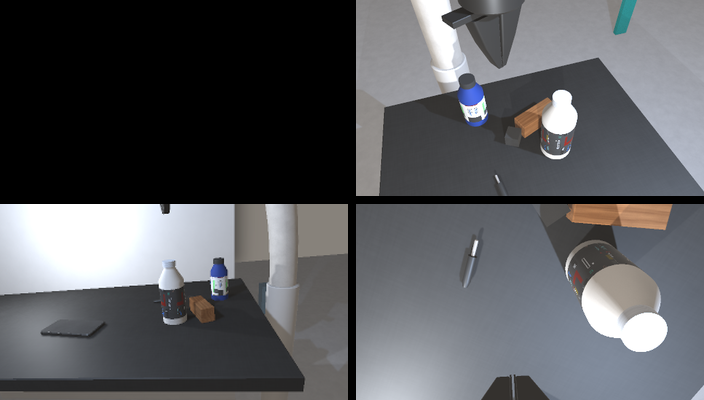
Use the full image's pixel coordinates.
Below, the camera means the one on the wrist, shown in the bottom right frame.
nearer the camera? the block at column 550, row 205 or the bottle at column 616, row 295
bottle
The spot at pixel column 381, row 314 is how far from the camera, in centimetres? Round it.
36
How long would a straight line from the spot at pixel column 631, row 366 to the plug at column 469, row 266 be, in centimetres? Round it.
24
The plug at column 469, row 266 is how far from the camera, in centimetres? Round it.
34
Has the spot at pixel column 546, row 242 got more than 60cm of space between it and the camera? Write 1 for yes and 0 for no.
0
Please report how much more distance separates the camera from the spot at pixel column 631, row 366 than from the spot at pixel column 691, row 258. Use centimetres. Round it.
5
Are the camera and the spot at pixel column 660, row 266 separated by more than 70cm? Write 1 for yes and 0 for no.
0
